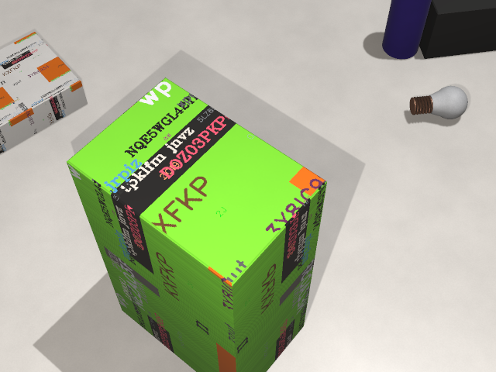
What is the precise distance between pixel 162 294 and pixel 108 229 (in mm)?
45

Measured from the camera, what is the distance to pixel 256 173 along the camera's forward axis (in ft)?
1.03

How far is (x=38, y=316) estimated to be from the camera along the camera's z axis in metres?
0.45

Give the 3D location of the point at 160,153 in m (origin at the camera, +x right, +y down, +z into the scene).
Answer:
(-0.040, -0.015, 0.319)

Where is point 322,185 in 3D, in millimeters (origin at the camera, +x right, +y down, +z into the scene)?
(33, 0, 310)

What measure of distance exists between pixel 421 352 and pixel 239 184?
0.20m

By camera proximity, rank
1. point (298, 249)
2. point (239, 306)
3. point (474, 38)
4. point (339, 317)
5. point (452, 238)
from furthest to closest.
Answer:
point (474, 38), point (452, 238), point (339, 317), point (298, 249), point (239, 306)

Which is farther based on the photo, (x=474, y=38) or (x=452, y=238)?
(x=474, y=38)

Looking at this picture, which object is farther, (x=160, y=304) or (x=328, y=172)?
(x=328, y=172)

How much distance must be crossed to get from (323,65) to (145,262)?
11.43 inches

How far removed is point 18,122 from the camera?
515 mm

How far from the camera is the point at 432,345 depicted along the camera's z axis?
1.452ft

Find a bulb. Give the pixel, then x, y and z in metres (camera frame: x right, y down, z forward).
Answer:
(441, 103), at (0.144, -0.062, 0.526)

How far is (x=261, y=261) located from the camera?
298mm

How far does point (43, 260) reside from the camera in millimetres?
476

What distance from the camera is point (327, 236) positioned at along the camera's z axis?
48.6 cm

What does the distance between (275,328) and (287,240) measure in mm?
94

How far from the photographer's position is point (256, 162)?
31.6 centimetres
